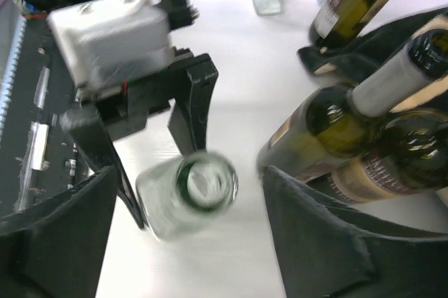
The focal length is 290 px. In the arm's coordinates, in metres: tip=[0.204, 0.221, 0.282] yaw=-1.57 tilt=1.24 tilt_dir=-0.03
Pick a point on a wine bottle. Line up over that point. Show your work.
Wine bottle: at (415, 162)
Going straight down, the gripper lands at: (178, 218)
Offset right in the image ≈ 0.198 m
Offset up in the image ≈ 0.030 m
Image right, in the arm's axes = (cos(yaw), sin(yaw)) = (cos(-1.57), sin(-1.57)) = (0.001, -1.000)
Image up, in the arm's axes = (-sin(yaw), cos(yaw)) = (1.000, 0.001)
Move = offset right × image right + offset up × image up = 0.198 × (0.001, -1.000) + 0.030 × (1.000, 0.001) = (0.030, -0.198) m
Goal = tip + move = (0.204, 0.221) + (0.030, -0.198) = (0.234, 0.023) m
Length of the move = √(0.030² + (-0.198)²) = 0.200 m
Lined up to begin with (within 0.02 m)? 0.200 ≥ 0.02, so no
